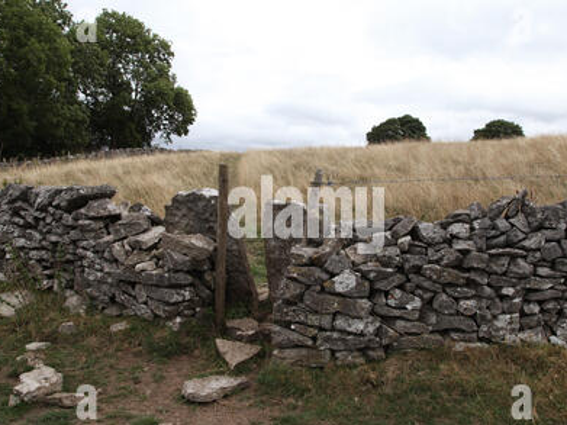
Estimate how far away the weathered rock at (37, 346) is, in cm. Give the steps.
Endpoints: (24, 347), (50, 344)
Real span ≈ 34.4 cm
Span in pixels = √((50 − 24)² + (347 − 344)²) = 26 px
Focal length ≈ 420 px
Distance = focal length × real span ÷ span in pixels = 420 × 34.4 ÷ 26 = 555.7 cm
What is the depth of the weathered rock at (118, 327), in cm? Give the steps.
Endpoints: (109, 329), (129, 324)
Real span ≈ 28.0 cm
Span in pixels = √((129 − 109)² + (329 − 324)²) = 21 px
Distance = focal length × real span ÷ span in pixels = 420 × 28.0 ÷ 21 = 560.0 cm
